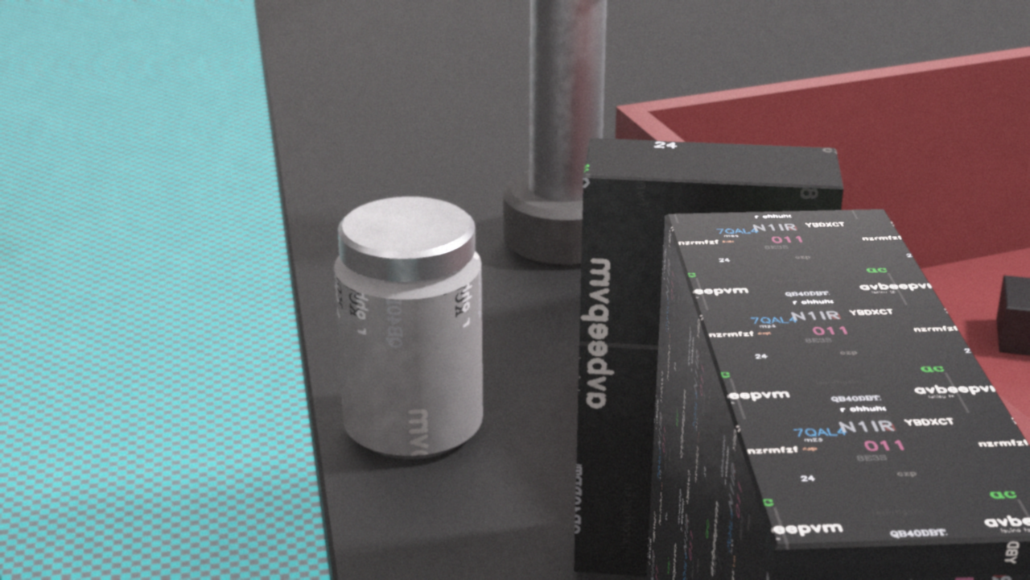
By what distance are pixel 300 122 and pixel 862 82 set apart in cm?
41.7

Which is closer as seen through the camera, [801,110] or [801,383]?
[801,383]

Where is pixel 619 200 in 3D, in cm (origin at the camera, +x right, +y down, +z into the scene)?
(3.7, -3.2, 56.2)

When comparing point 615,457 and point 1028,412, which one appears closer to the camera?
point 615,457

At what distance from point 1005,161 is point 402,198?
13.88 inches

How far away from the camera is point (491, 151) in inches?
40.41

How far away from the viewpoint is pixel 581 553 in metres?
0.64

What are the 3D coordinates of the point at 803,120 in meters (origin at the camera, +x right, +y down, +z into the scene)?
(0.146, -0.086, 0.800)

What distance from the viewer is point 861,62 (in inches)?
46.29

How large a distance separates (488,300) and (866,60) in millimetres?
466

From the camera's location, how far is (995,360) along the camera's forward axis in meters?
0.79

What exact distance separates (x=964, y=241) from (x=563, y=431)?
283 millimetres

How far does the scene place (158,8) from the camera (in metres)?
3.97

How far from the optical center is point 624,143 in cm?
58.5

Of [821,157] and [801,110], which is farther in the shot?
[801,110]

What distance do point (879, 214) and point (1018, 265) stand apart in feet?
1.54

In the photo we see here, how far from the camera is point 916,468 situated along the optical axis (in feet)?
1.09

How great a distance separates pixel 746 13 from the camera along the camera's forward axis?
4.192 ft

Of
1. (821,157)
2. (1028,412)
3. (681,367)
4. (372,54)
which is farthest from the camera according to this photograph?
(372,54)

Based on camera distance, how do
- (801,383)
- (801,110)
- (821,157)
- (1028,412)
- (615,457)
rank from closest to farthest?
(801,383) < (821,157) < (615,457) < (1028,412) < (801,110)

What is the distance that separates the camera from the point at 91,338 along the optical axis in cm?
249.6

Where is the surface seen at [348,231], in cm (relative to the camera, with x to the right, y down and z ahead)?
(-7.2, -2.5, 68.0)

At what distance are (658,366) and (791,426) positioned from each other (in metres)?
0.12
